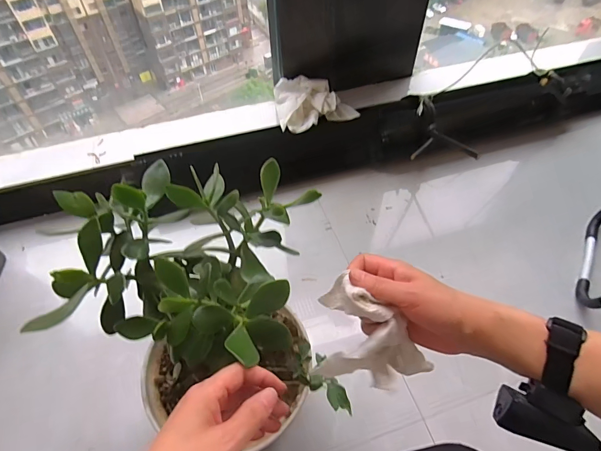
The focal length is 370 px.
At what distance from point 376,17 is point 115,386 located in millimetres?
1070

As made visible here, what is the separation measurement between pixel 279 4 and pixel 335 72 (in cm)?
25.9

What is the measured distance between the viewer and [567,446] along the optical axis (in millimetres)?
289

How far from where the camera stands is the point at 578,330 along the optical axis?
305 mm

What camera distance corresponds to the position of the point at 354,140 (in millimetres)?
1013

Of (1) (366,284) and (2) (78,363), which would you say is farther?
(2) (78,363)

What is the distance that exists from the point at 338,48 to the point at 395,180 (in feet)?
1.318

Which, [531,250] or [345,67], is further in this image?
[345,67]

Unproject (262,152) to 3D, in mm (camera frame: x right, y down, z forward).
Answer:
(-103, -197, 992)

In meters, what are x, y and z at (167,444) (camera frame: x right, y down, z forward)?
(-0.088, 0.144, 0.244)

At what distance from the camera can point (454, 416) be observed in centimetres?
64.6

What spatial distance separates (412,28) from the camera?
3.435ft

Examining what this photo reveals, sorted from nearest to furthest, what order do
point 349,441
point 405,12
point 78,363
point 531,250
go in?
point 349,441
point 78,363
point 531,250
point 405,12

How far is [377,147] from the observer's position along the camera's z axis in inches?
40.02

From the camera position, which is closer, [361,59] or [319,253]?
[319,253]

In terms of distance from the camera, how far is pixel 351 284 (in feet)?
1.168

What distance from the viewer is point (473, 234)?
89.9 centimetres

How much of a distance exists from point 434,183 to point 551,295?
464 millimetres

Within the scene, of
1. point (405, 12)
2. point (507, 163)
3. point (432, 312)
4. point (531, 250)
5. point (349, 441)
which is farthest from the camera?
point (507, 163)

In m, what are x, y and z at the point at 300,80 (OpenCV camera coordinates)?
(-0.001, -0.398, 1.011)

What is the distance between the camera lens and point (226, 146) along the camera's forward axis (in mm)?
968

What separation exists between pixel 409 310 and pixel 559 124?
1.163 m

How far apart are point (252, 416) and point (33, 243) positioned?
92.4cm
